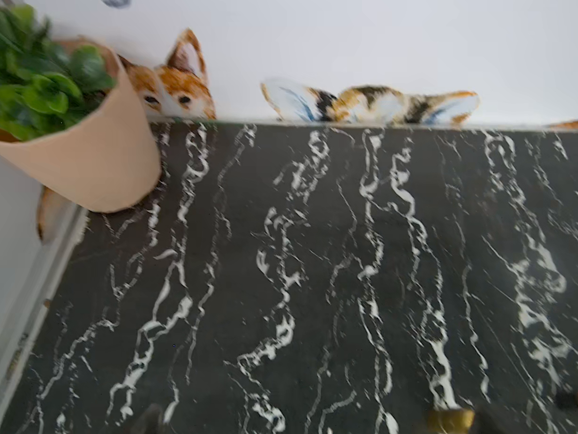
Prompt: Which way must you shift to be aligned with the potted plant seen at <75, 162>: left or right?
Response: left

Prompt: up or down in the picture so the gripper points at the potted plant seen at <75, 162>
Response: up

Prompt: I need the approach-axis distance from the fingertips to the potted plant seen at <75, 162>. In centimeters, please. Roughly is fine. Write numbers in words.
Response: twenty-three centimetres

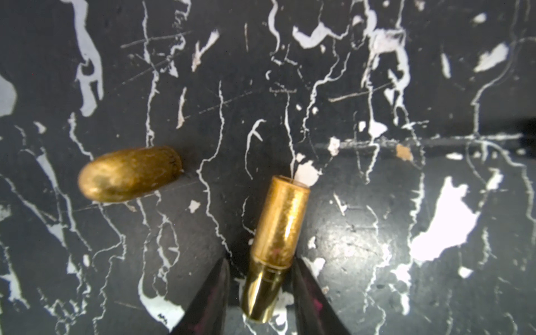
Prompt: Which way must you shift to be aligned with the loose round-ended gold cap: left or right?
Response: left

Prompt: up or down in the picture so the gripper points at the gold lipstick
Response: up

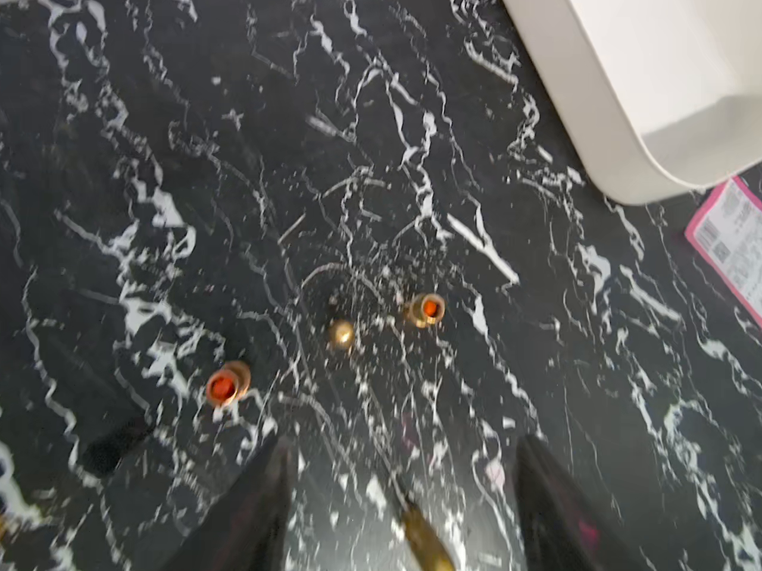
Prompt: Which way must you shift to be aligned with the gold lipstick seen at <427, 310>: left or right?
Response: right

